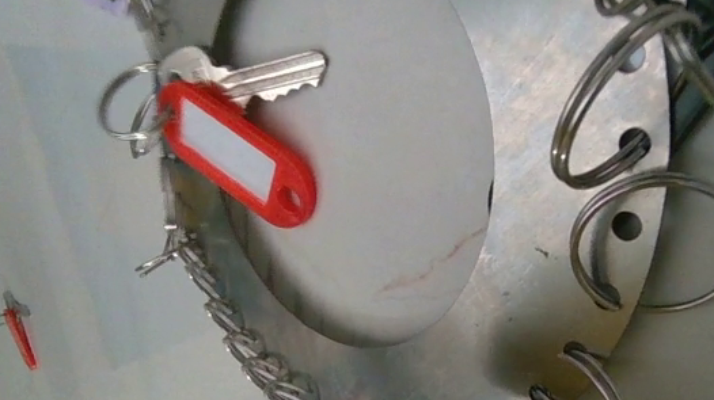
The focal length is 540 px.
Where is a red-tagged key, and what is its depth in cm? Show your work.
Position in the image: (259, 171)
Edge pixels: (161, 90), (310, 215)
Apparent size = √((310 - 161)² + (215 - 90)²) = 194 px
Physical size ≈ 5.0 cm
Depth = focal length · physical size / apparent size = 540 · 5.0 / 194 = 13.9 cm
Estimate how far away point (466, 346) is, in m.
0.103
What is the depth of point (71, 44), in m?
0.194
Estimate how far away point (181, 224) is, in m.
0.153
